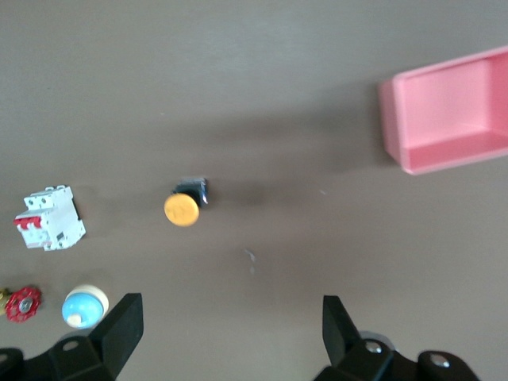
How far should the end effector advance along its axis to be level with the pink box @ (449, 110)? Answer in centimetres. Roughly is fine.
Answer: 24 cm.
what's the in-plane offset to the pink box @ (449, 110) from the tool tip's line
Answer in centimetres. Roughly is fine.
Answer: 26 cm to the right; 14 cm up.
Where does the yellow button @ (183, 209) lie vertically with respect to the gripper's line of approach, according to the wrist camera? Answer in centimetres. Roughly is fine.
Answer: 2 cm up.
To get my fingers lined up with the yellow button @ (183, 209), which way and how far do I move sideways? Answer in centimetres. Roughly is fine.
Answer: 7 cm to the left.
